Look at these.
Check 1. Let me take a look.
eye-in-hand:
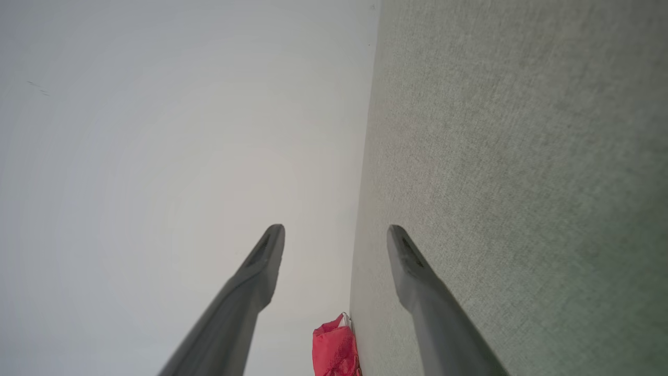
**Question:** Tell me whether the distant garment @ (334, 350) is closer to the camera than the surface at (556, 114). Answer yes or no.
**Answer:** No

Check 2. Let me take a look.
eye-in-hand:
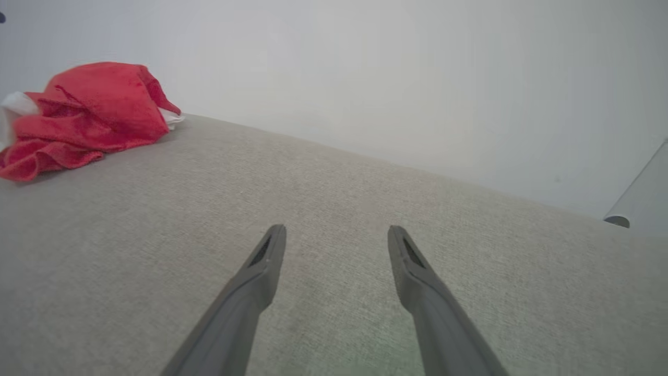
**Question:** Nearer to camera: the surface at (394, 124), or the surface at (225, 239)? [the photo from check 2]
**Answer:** The surface at (225, 239)

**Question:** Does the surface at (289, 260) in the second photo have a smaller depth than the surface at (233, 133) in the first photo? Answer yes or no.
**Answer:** Yes

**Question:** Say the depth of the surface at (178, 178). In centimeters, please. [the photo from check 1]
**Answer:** About 60.4 cm

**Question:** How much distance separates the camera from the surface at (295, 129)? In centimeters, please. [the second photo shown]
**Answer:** About 66.4 cm

